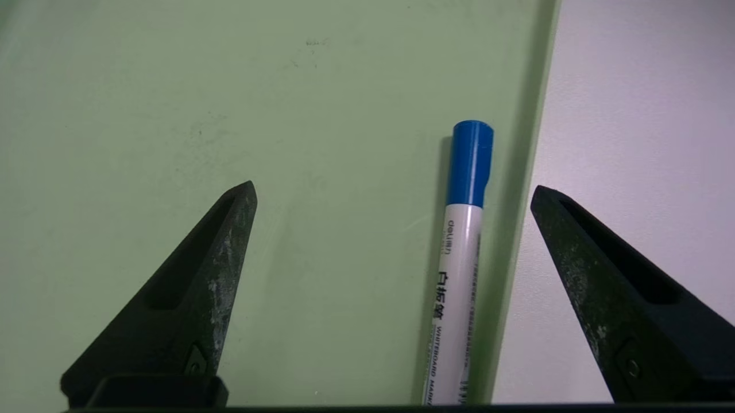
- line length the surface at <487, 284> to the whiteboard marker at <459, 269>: 0.8 inches
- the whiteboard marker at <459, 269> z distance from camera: 5.8 inches
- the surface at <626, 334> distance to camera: 3.0 inches
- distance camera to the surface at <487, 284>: 6.2 inches
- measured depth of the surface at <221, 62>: 7.2 inches
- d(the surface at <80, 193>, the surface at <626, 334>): 8.3 inches
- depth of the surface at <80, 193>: 6.6 inches
